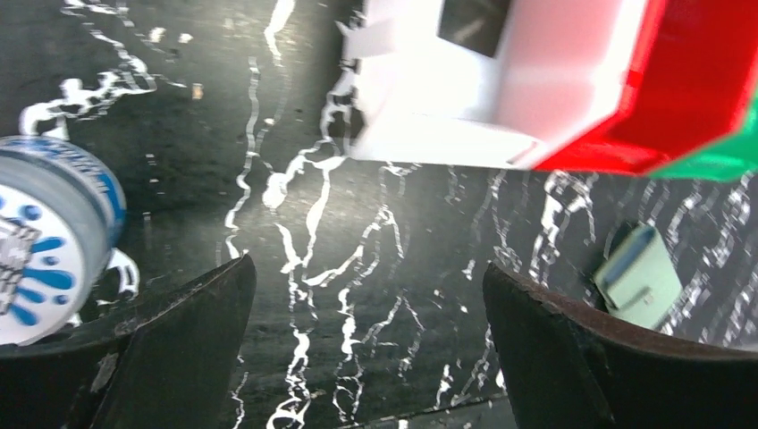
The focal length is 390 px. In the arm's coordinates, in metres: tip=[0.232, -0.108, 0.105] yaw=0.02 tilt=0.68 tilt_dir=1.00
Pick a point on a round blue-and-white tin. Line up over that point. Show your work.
Round blue-and-white tin: pixel (62, 196)
Where the gripper would land: (304, 202)
Gap right in the picture ~ -0.099 m
Gap up in the picture ~ 0.029 m
Picture right, in the arm's axes = (cos(yaw), sin(yaw)) = (cos(0.02), sin(0.02)) = (1.000, 0.020)
Picture up, in the arm's axes = (-sin(yaw), cos(yaw)) = (-0.020, 1.000)
Move = gap right * picture right + gap up * picture up = -0.099 * (1.000, 0.020) + 0.029 * (-0.020, 1.000) = (-0.100, 0.027) m
New position = tip + move = (0.232, -0.108) + (-0.100, 0.027) = (0.132, -0.081) m
Distance to move = sqrt((-0.100)**2 + 0.027**2) = 0.104 m
Already lined up (within 0.02 m)? 0.104 >= 0.02, so no
